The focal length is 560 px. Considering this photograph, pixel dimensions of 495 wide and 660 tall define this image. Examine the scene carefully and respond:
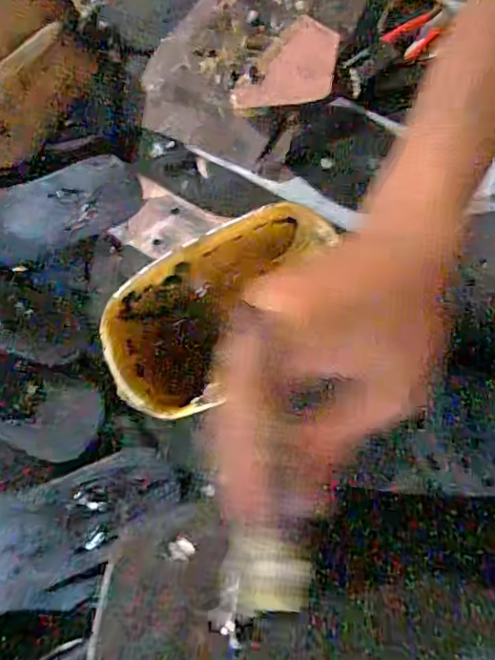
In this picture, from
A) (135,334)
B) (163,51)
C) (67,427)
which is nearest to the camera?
(135,334)

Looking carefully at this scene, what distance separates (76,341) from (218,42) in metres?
0.337

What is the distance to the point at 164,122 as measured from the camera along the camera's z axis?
20.96 inches

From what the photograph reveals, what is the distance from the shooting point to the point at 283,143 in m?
0.525

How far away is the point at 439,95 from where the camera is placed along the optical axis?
532mm

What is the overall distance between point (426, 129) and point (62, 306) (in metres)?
0.392

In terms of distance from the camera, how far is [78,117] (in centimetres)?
52.1

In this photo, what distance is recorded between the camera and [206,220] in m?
0.539

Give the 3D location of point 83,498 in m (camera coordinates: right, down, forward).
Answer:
(-0.129, 0.122, 0.486)

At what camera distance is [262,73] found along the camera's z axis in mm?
511

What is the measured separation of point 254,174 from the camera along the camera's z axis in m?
0.534

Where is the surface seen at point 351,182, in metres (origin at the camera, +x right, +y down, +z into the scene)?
(0.104, -0.150, 0.536)

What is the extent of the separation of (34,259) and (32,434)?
14.9 centimetres

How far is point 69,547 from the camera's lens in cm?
47.7

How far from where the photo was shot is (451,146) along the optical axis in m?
0.530

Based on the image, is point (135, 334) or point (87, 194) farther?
point (87, 194)

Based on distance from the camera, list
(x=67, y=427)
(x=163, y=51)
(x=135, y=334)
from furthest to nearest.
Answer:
(x=163, y=51) → (x=67, y=427) → (x=135, y=334)

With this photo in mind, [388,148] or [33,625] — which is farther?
[388,148]

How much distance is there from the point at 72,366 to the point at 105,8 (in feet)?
1.340

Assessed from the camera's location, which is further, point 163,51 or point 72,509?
point 163,51

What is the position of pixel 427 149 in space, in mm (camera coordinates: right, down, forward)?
(181, -184, 532)

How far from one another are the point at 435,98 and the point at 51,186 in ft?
1.284

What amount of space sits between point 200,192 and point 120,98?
126mm
